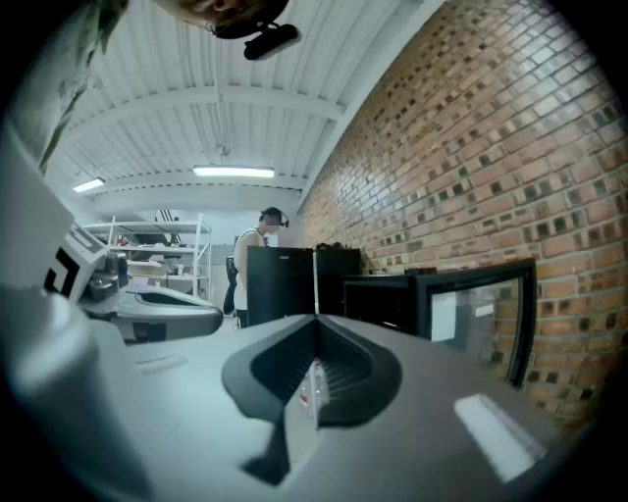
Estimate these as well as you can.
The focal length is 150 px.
### Find the depth of pixel column 357, row 169. I need it in cm.
106.3

### Which is farther away in this picture, pixel column 312, row 153 or pixel column 400, row 139?
pixel column 312, row 153

### What is the distance between the camera and pixel column 406, row 213, in cm?
67.2

### Who's farther from the camera here, pixel column 400, row 190 or pixel column 334, row 199?
pixel column 334, row 199

### How far is pixel column 442, row 244 from me, looking through this camera, in cm?
49.9

